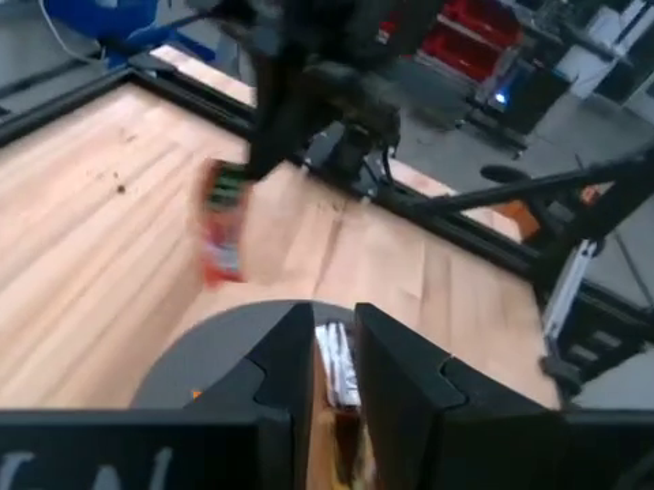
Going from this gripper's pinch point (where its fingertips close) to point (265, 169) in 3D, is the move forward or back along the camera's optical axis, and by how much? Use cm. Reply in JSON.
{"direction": "forward", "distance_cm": 16.5}

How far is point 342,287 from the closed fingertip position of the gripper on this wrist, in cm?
43.3

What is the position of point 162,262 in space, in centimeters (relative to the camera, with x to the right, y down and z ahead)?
(-17.3, 1.8, 45.3)

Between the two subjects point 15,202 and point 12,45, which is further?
point 12,45

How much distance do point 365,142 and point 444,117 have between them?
44.7 centimetres

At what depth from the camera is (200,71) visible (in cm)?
79.1

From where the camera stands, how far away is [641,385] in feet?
7.041

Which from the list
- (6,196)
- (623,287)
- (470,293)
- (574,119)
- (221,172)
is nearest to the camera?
(221,172)

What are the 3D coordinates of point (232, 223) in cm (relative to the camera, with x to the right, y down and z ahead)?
(-5.4, -1.2, 24.5)

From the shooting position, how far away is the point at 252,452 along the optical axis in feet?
0.111

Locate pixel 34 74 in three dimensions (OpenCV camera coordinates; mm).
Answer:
(-1392, -816, 1993)

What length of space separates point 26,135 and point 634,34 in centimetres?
450.9

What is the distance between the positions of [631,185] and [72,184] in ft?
2.334

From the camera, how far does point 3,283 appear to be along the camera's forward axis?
1.184ft

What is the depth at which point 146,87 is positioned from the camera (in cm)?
67.6

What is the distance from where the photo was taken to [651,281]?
3179 millimetres

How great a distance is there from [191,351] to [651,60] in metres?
4.999

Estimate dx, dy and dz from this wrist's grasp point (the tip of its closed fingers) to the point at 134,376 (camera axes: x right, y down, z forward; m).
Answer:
(-0.163, 0.090, 0.245)

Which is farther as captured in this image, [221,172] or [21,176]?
[21,176]

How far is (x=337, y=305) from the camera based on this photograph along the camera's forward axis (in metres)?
0.515

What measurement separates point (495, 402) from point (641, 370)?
2.699 m

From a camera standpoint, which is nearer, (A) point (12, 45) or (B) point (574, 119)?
(A) point (12, 45)

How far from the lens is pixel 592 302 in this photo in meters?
0.737

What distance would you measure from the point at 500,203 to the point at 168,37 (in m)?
2.394

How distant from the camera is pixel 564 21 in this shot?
364.8 cm

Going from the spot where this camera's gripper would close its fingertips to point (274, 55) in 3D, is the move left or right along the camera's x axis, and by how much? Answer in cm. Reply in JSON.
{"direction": "left", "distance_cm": 3.2}

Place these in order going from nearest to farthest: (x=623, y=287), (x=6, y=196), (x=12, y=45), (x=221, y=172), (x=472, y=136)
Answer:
(x=221, y=172), (x=6, y=196), (x=12, y=45), (x=623, y=287), (x=472, y=136)
